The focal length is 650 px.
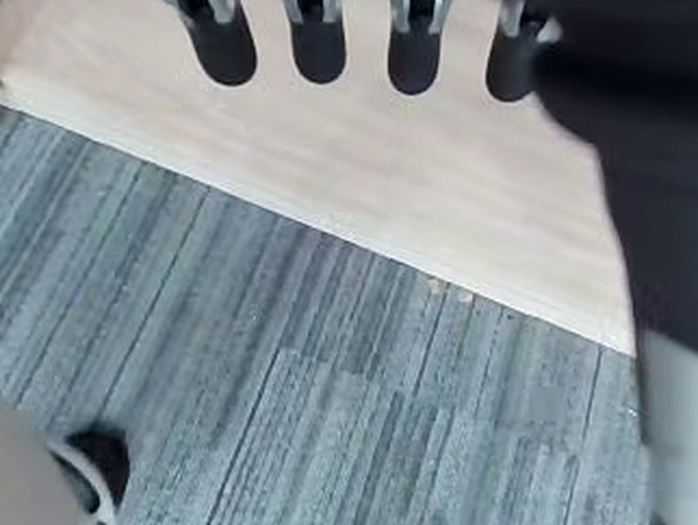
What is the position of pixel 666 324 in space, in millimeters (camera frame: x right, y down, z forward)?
(30, 6, 61)

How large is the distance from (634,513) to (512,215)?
0.314 meters

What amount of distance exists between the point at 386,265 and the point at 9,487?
516mm

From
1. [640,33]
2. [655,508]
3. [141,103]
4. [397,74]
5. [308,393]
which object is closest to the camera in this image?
[640,33]

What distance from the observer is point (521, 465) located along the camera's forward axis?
0.626 meters

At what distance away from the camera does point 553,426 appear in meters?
0.639

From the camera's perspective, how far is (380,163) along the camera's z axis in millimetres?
578

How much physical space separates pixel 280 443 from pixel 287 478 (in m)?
0.029

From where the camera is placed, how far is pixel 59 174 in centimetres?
59.2

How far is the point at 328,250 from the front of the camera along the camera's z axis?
2.051 ft

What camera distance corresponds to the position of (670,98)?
48 millimetres

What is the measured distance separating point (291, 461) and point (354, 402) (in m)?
0.072

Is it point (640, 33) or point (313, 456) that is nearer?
point (640, 33)

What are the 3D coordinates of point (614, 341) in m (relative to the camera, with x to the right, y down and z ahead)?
(0.268, 0.079, 0.649)

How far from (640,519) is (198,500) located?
414 millimetres

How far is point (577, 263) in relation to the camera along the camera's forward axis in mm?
601

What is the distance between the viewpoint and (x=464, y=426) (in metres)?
0.622

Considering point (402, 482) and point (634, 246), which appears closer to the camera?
point (634, 246)

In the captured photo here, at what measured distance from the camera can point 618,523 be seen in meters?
0.635

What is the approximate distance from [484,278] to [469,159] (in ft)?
0.370

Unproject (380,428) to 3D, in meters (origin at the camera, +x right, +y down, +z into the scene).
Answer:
(0.030, 0.147, 0.607)

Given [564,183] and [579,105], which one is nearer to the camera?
[579,105]

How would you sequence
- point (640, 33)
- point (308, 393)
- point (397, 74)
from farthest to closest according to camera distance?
point (308, 393) > point (397, 74) > point (640, 33)
